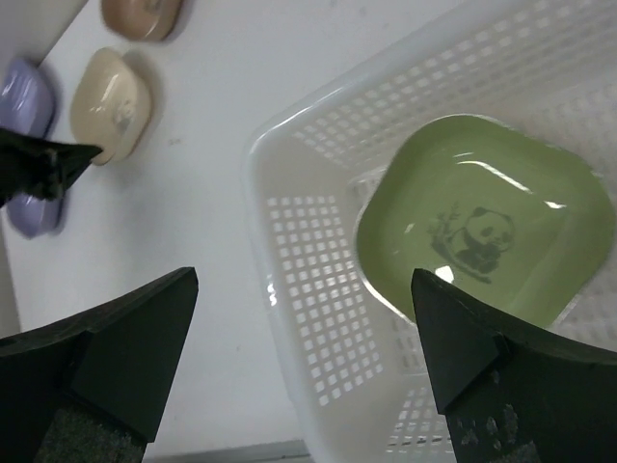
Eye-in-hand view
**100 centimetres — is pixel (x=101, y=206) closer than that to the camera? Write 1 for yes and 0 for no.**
1

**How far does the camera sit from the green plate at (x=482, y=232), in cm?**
28 centimetres.

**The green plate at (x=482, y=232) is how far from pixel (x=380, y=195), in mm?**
80 millimetres.

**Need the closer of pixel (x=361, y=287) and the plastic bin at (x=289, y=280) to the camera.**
The plastic bin at (x=289, y=280).

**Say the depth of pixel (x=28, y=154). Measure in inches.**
18 inches.

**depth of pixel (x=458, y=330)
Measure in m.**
0.10 metres.

